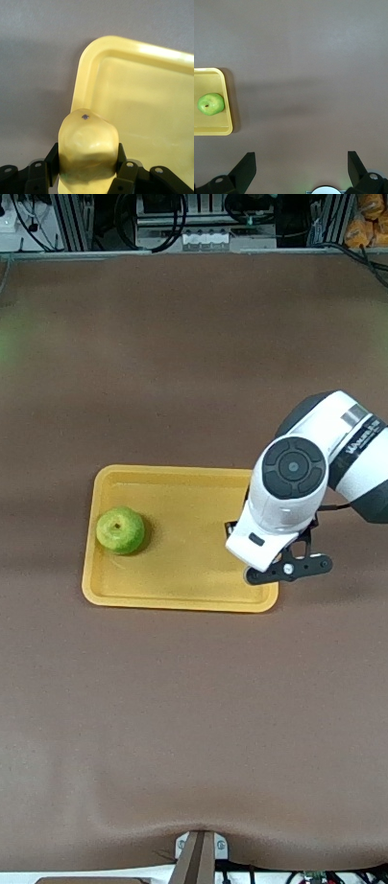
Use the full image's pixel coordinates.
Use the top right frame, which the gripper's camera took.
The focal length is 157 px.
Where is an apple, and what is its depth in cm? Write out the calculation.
Position in the image: (211, 103)
Edges: (206, 93), (215, 114)
Size in pixels = √((215 − 206)² + (114 − 93)²) = 23 px
Actual size ≈ 7.7 cm
Depth = focal length × actual size ÷ size in pixels = 157 × 7.7 ÷ 23 = 52.6 cm
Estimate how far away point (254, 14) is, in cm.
52.4
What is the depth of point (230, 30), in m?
0.542
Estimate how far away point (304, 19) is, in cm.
51.8
